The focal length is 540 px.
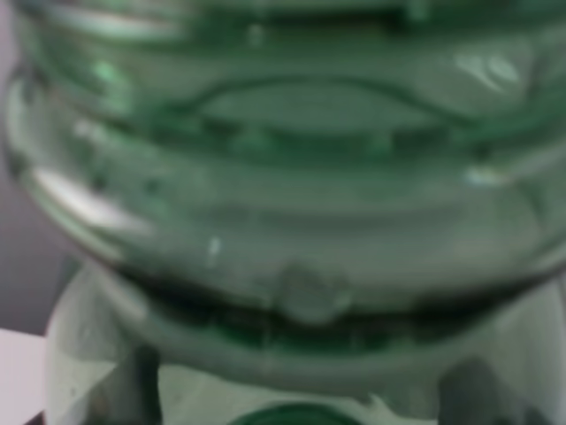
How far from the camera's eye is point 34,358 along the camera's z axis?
388mm

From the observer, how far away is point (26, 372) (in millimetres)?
379

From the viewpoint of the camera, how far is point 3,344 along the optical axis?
393 mm

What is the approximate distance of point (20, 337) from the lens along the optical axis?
0.40 m
